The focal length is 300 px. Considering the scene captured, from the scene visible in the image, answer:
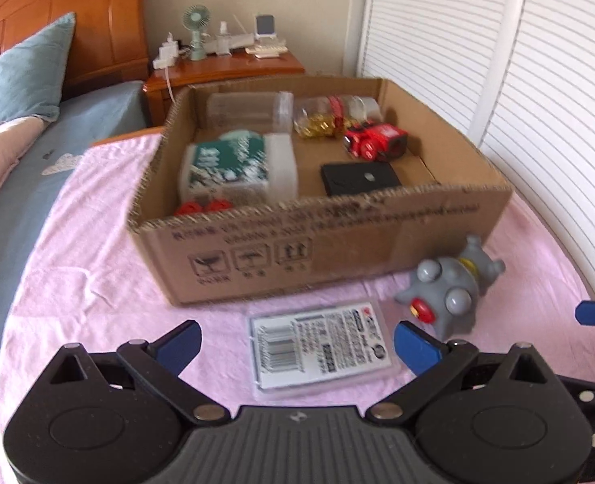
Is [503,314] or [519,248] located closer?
[503,314]

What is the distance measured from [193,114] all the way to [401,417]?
352 mm

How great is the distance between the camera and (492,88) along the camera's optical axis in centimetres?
47.6

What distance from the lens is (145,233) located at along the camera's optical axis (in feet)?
0.453

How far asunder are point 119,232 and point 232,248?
15.0cm

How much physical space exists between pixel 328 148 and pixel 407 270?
161 millimetres

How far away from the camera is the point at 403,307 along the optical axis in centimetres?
20.1

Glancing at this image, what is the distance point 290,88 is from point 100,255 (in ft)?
0.902

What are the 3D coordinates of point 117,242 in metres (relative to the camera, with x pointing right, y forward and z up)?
(-0.158, 0.231, 0.001)

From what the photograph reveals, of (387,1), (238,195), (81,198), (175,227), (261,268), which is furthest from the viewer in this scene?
(387,1)

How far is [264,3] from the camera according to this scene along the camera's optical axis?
898 mm

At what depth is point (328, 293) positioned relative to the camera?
0.207 m

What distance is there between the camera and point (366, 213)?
0.531ft

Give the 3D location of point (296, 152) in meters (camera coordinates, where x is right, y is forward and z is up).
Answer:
(-0.001, 0.306, 0.093)

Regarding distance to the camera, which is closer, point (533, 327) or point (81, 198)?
point (533, 327)

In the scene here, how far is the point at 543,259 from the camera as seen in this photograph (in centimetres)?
23.4

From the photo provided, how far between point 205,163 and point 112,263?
0.114 metres

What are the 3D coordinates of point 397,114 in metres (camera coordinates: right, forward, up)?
(0.121, 0.330, 0.156)

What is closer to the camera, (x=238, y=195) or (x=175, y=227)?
(x=175, y=227)

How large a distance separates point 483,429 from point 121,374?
10.0 cm

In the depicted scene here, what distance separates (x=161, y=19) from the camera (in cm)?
81.0

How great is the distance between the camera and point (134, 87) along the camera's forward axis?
0.740m

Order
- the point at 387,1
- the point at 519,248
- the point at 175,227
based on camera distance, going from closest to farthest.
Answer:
the point at 175,227 < the point at 519,248 < the point at 387,1
